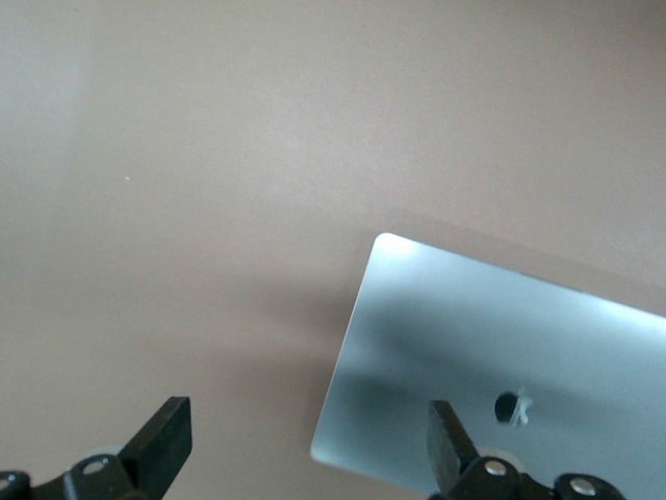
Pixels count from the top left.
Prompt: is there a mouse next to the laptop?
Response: No, no mouse in view.

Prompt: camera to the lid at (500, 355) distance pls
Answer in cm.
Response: 34.2 centimeters

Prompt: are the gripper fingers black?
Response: Yes, both gripper fingers are black.

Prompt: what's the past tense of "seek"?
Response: Sought

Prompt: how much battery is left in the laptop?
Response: I can't tell the laptop's charge level from a photo.

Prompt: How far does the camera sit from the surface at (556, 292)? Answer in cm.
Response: 33.6 centimeters

